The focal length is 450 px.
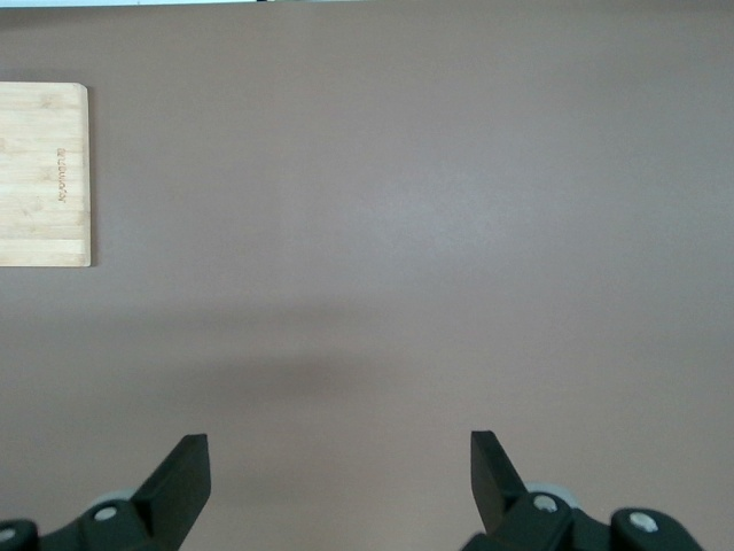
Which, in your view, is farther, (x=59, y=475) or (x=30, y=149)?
(x=59, y=475)

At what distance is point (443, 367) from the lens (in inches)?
23.73

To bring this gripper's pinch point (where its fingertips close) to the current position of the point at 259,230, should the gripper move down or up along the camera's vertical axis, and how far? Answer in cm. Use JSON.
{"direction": "up", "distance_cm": 12.3}

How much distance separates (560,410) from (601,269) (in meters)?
0.20

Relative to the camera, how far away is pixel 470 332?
1.970 feet

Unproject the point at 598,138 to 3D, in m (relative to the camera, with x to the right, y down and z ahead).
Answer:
(0.305, -0.186, 0.588)

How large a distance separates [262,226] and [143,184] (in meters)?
0.17

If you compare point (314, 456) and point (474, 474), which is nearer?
point (474, 474)

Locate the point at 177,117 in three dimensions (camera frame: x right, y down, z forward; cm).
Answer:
(-25.6, -21.2, 58.7)

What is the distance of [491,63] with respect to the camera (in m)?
0.58

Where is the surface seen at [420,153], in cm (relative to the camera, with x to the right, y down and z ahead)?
(6.7, -16.5, 58.9)

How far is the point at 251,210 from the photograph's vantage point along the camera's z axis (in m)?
0.59

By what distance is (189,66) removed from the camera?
58.3 centimetres

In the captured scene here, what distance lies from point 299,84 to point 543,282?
41.9 cm

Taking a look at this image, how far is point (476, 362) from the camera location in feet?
1.98

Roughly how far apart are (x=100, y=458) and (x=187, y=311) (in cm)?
24.0

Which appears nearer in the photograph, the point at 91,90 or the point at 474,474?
the point at 474,474

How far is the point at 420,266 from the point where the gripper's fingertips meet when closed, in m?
0.45

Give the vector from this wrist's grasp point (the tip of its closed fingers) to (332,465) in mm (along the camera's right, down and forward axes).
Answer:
(-41, 199, 445)

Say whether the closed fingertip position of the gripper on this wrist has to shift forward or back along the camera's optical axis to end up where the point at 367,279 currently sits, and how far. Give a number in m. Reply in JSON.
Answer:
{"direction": "forward", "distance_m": 0.433}

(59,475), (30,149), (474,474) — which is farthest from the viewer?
(59,475)

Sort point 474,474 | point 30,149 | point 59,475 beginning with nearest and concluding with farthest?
point 474,474 < point 30,149 < point 59,475

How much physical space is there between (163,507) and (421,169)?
530 mm

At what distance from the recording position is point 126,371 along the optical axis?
0.60 m

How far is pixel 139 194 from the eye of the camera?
1.938ft

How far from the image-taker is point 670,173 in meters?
0.59

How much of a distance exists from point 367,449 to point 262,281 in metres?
0.27
